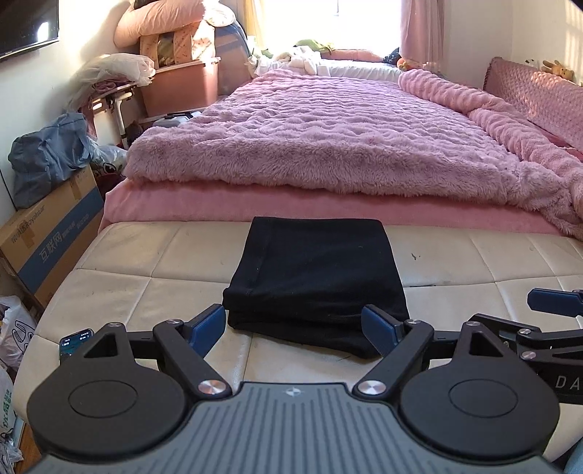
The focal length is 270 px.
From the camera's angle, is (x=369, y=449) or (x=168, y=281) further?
(x=168, y=281)

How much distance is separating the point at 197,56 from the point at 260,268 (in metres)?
1.810

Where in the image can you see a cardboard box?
(55,233)

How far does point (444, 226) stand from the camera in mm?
515

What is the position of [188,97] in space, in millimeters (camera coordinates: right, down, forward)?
(-758, -1057, 1693)

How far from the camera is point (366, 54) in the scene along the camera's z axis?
6.824 ft

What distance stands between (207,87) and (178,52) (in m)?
0.364

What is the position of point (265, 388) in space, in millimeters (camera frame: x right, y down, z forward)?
(-7, 36, 60)

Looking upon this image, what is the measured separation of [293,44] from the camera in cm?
205.0

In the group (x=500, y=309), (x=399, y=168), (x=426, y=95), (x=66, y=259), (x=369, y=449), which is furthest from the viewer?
(x=426, y=95)

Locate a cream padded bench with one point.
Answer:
(474, 263)

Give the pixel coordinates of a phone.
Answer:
[75,341]

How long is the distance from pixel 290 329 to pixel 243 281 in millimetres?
95

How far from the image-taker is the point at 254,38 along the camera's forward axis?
6.158 feet

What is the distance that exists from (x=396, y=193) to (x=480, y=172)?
0.243m

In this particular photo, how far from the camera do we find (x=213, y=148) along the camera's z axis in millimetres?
557

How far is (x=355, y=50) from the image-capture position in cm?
207.0

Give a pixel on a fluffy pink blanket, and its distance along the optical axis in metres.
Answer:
(328,139), 0.579 metres

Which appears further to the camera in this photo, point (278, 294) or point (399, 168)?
point (399, 168)

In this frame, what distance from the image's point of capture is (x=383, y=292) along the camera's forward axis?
0.358 m

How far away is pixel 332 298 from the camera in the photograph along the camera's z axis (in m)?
0.353
